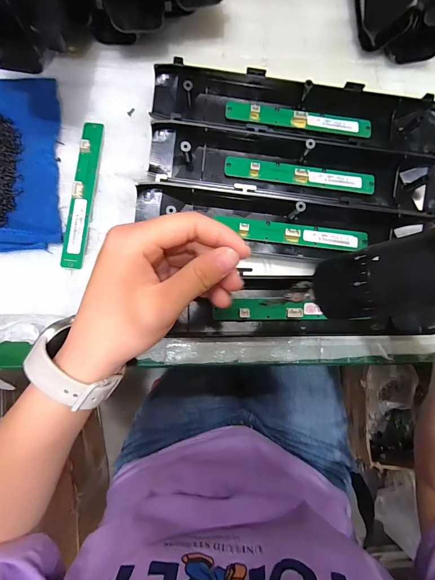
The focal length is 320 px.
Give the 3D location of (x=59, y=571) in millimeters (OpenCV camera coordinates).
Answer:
(-136, 244, 268)

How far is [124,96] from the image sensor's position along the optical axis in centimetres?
31.6

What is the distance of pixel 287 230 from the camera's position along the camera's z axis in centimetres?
27.9

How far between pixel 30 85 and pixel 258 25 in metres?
0.23

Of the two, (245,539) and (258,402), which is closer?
(245,539)

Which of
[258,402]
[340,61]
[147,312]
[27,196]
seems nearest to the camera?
[147,312]

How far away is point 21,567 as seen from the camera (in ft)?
0.76

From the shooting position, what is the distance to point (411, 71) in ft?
1.11

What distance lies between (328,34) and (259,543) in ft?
1.58

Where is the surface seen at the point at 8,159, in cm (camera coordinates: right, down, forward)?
(-18.2, -11.3, 29.2)

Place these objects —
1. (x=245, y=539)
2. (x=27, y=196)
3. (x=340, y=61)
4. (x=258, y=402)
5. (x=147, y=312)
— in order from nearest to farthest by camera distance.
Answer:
(x=147, y=312) → (x=245, y=539) → (x=27, y=196) → (x=340, y=61) → (x=258, y=402)

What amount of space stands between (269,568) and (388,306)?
8.33 inches

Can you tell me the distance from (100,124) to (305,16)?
244mm

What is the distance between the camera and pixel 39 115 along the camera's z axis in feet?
1.00

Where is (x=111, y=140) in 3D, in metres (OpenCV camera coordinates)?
(-0.097, -0.137, 0.307)

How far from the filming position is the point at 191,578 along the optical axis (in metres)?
0.21

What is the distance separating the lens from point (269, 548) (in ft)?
0.77

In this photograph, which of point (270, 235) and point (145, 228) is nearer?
point (145, 228)

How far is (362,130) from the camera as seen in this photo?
308 millimetres

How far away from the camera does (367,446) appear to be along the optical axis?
0.79m

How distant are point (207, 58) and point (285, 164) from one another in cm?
13.6

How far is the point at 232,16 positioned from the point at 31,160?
24.6 centimetres

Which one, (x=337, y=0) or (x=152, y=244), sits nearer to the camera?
(x=152, y=244)
